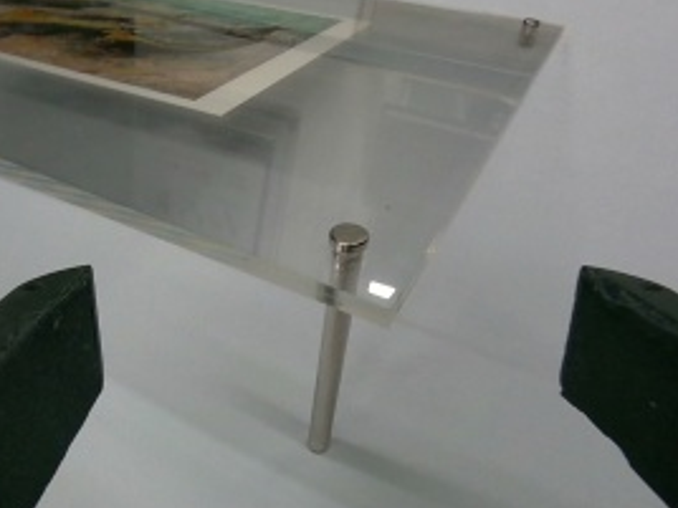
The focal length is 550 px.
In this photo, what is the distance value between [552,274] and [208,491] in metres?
0.128

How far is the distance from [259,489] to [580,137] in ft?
0.612

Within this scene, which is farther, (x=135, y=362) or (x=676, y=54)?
(x=676, y=54)

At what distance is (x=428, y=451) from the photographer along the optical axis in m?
0.150

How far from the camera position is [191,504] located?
0.456 feet

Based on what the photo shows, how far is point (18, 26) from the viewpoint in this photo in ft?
0.702

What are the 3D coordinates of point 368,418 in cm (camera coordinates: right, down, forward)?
(0.8, 4.6, 15.6)

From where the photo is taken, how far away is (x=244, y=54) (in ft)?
0.685

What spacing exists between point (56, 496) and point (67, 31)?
0.176 meters

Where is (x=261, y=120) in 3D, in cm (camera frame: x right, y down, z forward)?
(-2.3, -4.0, 16.3)

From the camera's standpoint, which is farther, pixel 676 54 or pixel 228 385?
pixel 676 54

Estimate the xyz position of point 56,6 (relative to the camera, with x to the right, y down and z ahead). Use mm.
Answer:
(-129, -114, 240)

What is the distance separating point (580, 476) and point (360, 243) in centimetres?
9.1

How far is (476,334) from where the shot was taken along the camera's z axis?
17.4cm

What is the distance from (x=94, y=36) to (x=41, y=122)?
80 millimetres

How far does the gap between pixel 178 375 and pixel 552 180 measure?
155mm

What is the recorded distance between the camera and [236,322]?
0.176 metres

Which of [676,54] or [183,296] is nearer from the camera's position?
[183,296]

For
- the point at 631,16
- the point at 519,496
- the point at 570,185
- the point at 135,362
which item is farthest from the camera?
the point at 631,16

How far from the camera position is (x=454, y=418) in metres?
0.156

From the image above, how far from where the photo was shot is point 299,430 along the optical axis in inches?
6.01

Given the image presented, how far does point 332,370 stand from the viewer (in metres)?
0.133

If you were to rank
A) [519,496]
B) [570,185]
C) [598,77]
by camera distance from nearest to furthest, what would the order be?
[519,496] < [570,185] < [598,77]
